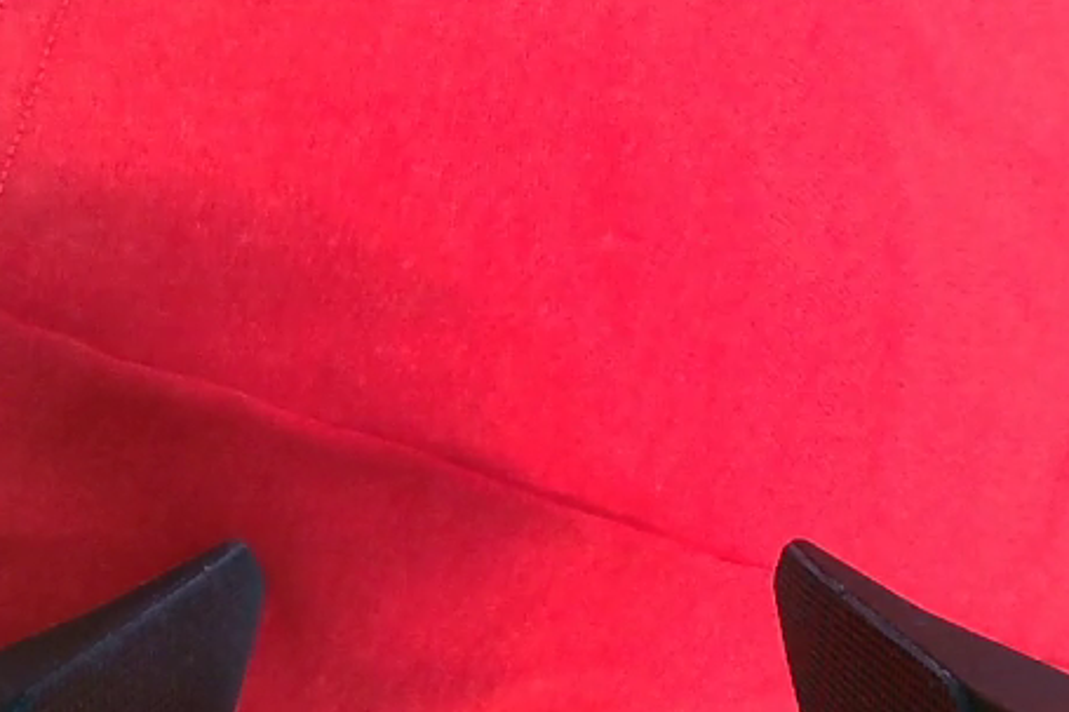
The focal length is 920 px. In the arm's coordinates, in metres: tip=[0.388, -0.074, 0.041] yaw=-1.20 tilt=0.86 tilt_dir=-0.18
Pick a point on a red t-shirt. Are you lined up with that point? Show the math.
Red t-shirt: pixel (614, 224)
Where the gripper would land if lowered straight down: (444, 527)
Gap right in the picture ≈ 0.037 m
Gap up in the picture ≈ 0.056 m
Picture right, in the arm's axes = (cos(yaw), sin(yaw)) = (cos(-1.20), sin(-1.20)) = (0.362, -0.932)
Picture up, in the arm's axes = (-sin(yaw), cos(yaw)) = (0.932, 0.362)
Move = gap right × picture right + gap up × picture up = 0.037 × (0.362, -0.932) + 0.056 × (0.932, 0.362) = (0.066, -0.014) m
Target = tip + move = (0.388, -0.074) + (0.066, -0.014) = (0.454, -0.088) m
Length of the move = √(0.066² + (-0.014)²) = 0.067 m
Lined up (within 0.02 m)? 0.067 ≥ 0.02, so no
